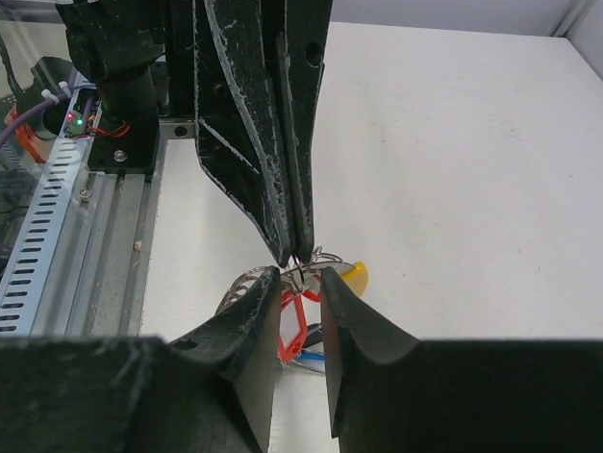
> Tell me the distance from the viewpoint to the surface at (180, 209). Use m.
0.400
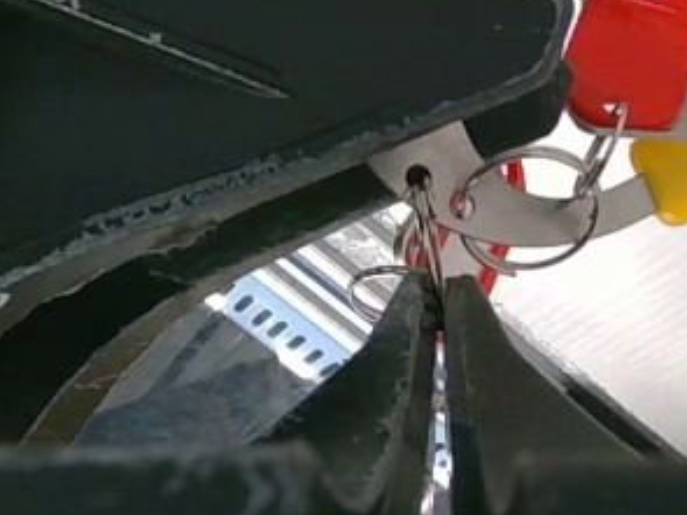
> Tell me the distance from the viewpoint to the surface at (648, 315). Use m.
0.336
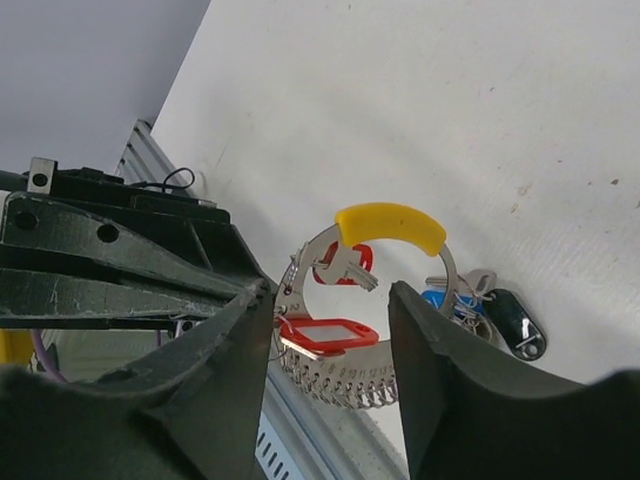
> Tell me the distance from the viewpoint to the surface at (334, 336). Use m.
0.185
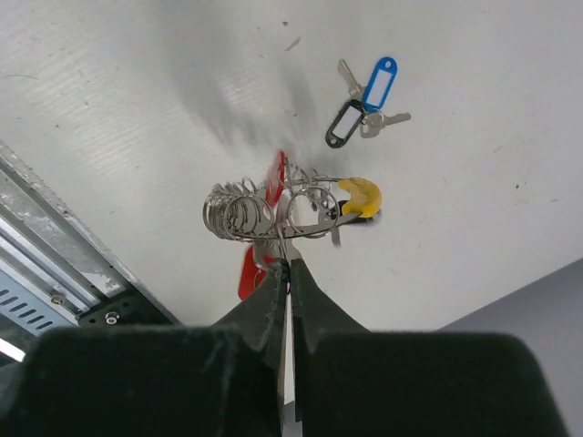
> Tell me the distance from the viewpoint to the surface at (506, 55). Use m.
0.333
